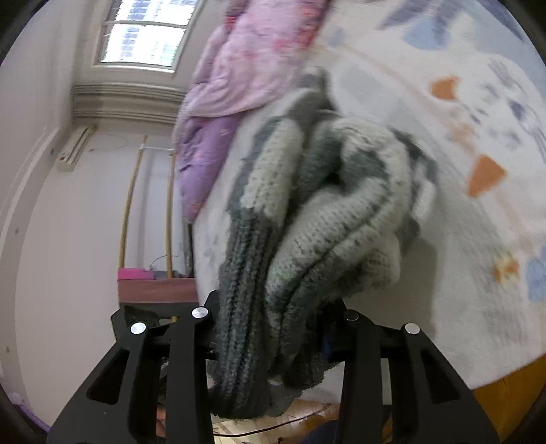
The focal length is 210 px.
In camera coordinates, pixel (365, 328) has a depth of 0.07 m.
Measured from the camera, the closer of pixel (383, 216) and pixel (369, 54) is pixel (383, 216).
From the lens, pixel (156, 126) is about 2.81 m away.
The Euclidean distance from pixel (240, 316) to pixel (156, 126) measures 3.70 m.
